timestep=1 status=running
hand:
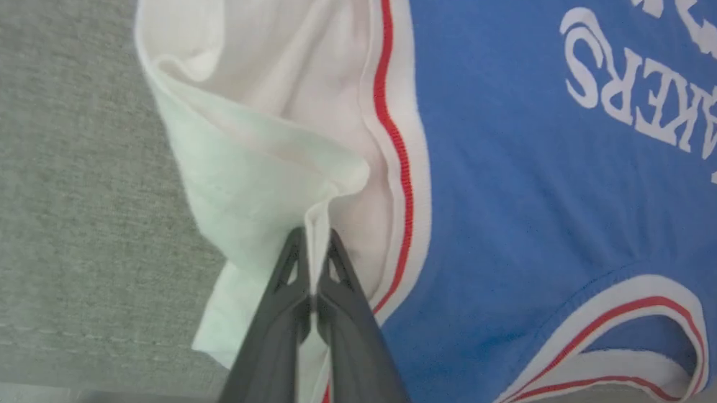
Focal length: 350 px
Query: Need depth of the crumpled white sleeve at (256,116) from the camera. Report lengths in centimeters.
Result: 7.9 cm
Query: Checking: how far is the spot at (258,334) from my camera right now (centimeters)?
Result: 6.6 cm
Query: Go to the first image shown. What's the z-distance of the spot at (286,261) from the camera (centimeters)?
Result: 8.6 cm
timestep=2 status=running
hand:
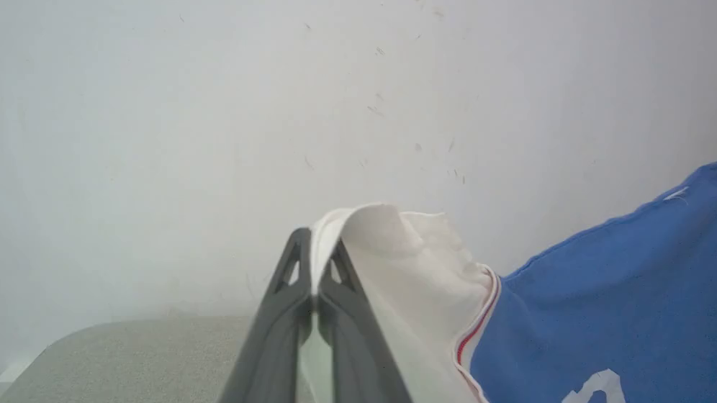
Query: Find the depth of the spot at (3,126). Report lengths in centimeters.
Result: 49.8 cm
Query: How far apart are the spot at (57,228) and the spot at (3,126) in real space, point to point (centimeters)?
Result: 18.9 cm
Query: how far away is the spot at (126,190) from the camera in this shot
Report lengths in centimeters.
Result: 57.5 cm
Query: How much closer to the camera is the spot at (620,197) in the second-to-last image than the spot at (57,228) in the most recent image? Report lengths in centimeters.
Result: 40.8 cm
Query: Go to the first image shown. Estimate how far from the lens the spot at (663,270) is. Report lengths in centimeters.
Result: 18.7 cm
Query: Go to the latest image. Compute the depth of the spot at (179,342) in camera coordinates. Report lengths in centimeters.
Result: 49.2 cm
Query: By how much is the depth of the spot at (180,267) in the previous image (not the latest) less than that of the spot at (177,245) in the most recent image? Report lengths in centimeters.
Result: 53.0 cm
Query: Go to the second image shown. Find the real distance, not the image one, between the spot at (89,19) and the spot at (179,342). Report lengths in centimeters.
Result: 49.7 cm
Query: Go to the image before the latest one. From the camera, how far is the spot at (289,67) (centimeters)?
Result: 9.2 cm
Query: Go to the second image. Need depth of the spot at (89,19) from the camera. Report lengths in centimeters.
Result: 47.5 cm
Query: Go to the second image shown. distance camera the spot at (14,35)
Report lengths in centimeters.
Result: 45.9 cm
